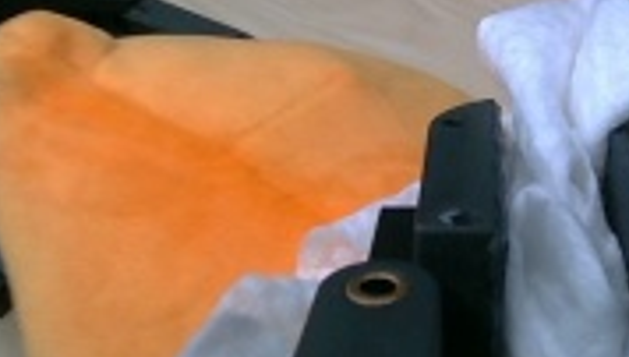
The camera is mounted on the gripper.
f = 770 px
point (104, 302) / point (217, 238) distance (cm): 1.8
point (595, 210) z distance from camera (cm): 8.7
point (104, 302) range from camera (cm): 12.0
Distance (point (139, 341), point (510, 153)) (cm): 5.9
